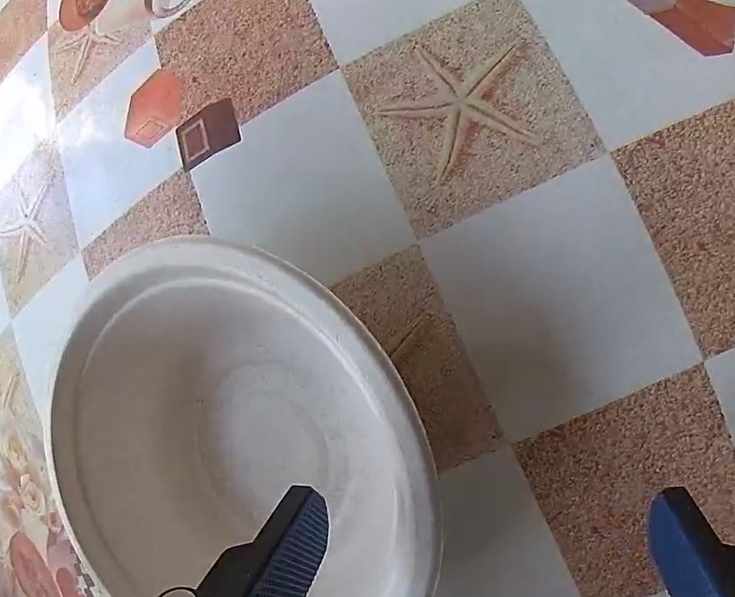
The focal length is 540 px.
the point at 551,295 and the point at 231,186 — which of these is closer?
the point at 551,295

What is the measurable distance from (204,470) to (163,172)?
10.9 centimetres

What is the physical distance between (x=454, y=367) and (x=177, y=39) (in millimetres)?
168

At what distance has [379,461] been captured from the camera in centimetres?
15.2

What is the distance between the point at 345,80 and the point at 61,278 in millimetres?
146

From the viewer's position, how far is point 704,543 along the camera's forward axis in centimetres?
6.7

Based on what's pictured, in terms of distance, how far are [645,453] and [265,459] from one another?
119mm

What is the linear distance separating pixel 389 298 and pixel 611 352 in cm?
6.7

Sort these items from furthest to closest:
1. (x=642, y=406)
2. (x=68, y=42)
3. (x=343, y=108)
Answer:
(x=68, y=42)
(x=343, y=108)
(x=642, y=406)

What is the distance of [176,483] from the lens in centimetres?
18.0

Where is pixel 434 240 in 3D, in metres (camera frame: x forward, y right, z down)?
(0.159, 0.019, -0.017)

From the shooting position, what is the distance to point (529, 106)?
0.490ft

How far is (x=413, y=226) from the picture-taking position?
0.531 feet

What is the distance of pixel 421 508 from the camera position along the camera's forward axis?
0.118 m

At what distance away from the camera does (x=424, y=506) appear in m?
0.117

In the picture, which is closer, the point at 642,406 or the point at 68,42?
the point at 642,406

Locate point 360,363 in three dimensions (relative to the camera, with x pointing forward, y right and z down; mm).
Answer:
(119, -2, 14)

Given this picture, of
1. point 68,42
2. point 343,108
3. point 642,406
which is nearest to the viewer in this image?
point 642,406

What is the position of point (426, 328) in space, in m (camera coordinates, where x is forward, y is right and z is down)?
(0.160, 0.017, 0.009)

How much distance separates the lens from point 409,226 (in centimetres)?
16.2

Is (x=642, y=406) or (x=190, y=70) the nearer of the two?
(x=642, y=406)

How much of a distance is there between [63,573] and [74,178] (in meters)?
0.186

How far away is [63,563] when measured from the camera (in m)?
0.218
